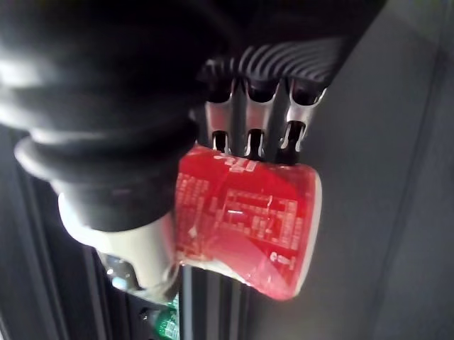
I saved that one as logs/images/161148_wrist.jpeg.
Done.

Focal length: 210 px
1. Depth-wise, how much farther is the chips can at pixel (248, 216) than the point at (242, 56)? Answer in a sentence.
The range offset of the chips can at pixel (248, 216) beyond the point at (242, 56) is 2.7 centimeters.
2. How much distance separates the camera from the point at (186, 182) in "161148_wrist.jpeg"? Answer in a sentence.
The distance from the camera to the point at (186, 182) in "161148_wrist.jpeg" comes out to 10.0 centimeters.
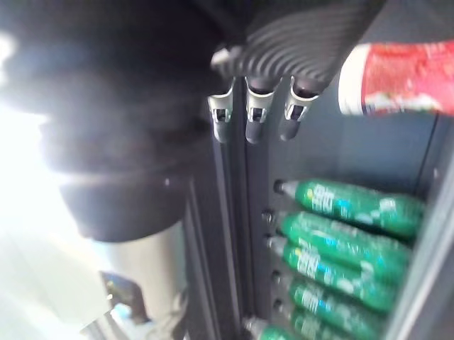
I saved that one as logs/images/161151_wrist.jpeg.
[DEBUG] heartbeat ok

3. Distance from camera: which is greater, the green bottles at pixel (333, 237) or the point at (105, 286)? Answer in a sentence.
In this photo, of the green bottles at pixel (333, 237) and the point at (105, 286), the more distant one is the green bottles at pixel (333, 237).
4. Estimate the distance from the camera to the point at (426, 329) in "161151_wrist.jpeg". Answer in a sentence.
The point at (426, 329) in "161151_wrist.jpeg" sits 17.0 centimeters from the camera.
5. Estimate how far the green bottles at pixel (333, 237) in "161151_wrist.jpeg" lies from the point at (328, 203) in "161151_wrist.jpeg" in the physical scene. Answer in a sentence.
The distance separating the point at (328, 203) in "161151_wrist.jpeg" and the green bottles at pixel (333, 237) in "161151_wrist.jpeg" is roughly 5.0 centimeters.
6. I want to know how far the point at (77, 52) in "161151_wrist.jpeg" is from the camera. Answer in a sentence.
The depth of the point at (77, 52) in "161151_wrist.jpeg" is 4.1 centimeters.
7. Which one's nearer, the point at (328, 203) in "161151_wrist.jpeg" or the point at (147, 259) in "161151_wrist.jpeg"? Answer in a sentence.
Looking at the point at (328, 203) in "161151_wrist.jpeg" and the point at (147, 259) in "161151_wrist.jpeg", the camera sits closer to the point at (147, 259) in "161151_wrist.jpeg".
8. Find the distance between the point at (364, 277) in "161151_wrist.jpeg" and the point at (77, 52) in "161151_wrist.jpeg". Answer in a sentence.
The vector from the point at (364, 277) in "161151_wrist.jpeg" to the point at (77, 52) in "161151_wrist.jpeg" has a length of 34.4 centimeters.
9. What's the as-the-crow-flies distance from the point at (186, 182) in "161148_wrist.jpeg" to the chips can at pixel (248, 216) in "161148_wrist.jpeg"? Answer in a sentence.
As the crow flies, the point at (186, 182) in "161148_wrist.jpeg" to the chips can at pixel (248, 216) in "161148_wrist.jpeg" is 3.2 centimeters.
